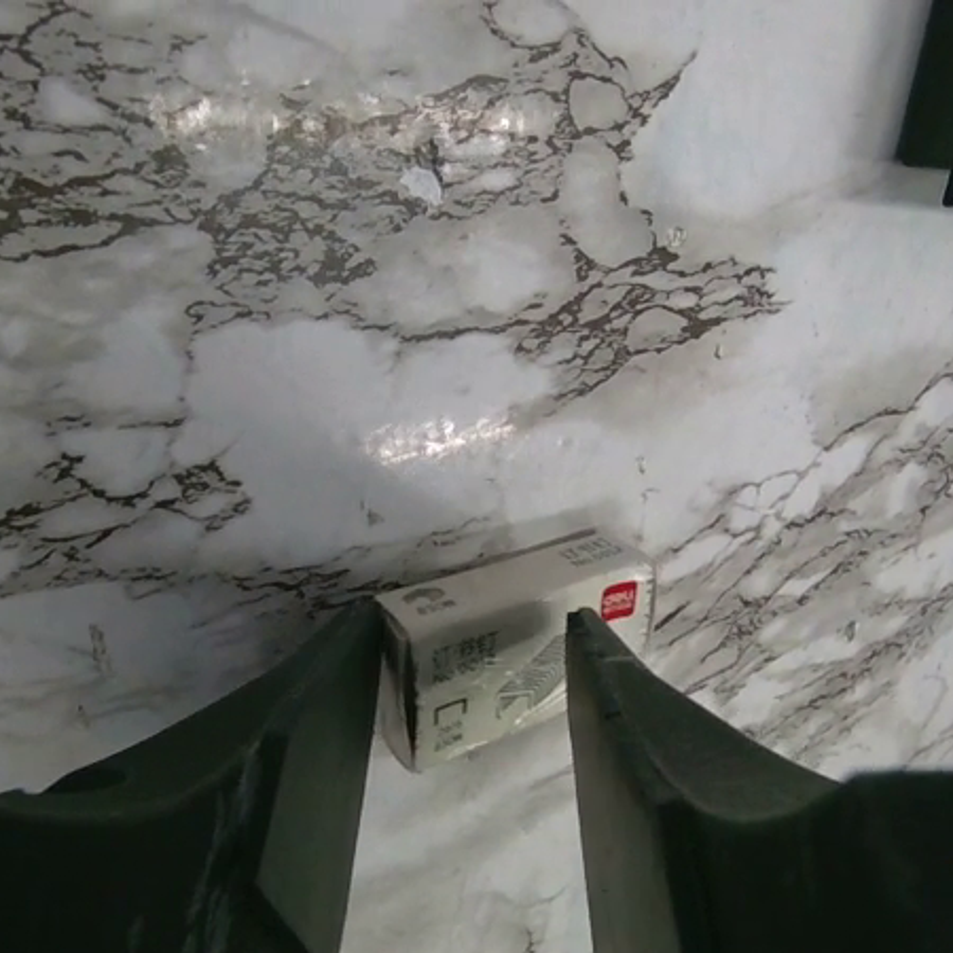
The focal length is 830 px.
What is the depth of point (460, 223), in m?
0.13
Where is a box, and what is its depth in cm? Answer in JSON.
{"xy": [479, 634], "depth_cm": 14.7}
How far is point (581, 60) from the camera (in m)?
0.14
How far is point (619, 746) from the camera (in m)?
0.09
